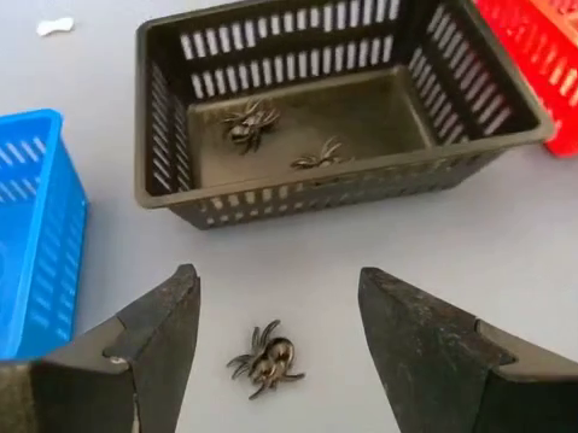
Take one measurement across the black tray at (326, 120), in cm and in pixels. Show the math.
Actual span ≈ 15.6 cm
Opposite edges: (136, 129), (515, 65)
Span in pixels = √((515 − 136)² + (129 − 65)²) = 384 px
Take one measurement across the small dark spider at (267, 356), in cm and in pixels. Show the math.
Actual span ≈ 2.8 cm
Opposite edges: (233, 371), (293, 346)
Span in pixels = √((293 − 233)² + (371 − 346)²) = 65 px
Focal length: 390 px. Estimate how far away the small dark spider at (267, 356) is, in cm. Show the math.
Distance = focal length × actual span ÷ span in pixels = 390 × 2.8 ÷ 65 = 16.8 cm
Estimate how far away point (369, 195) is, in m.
0.18
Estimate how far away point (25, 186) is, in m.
0.21
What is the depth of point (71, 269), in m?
0.19
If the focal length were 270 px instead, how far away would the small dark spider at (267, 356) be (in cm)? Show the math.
Distance = focal length × actual span ÷ span in pixels = 270 × 2.8 ÷ 65 = 11.6 cm
